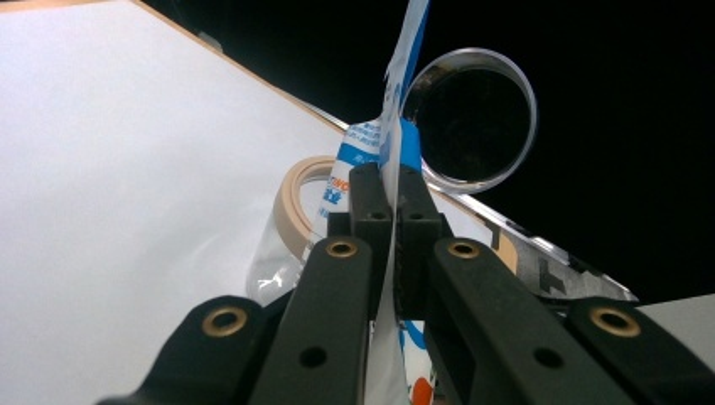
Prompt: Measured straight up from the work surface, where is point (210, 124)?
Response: About 0.0 inches

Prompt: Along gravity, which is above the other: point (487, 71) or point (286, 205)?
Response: Point (487, 71)

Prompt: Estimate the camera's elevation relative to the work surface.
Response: About 8.8 inches

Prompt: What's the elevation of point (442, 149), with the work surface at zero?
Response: About 4.8 inches

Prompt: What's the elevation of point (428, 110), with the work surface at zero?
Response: About 5.3 inches

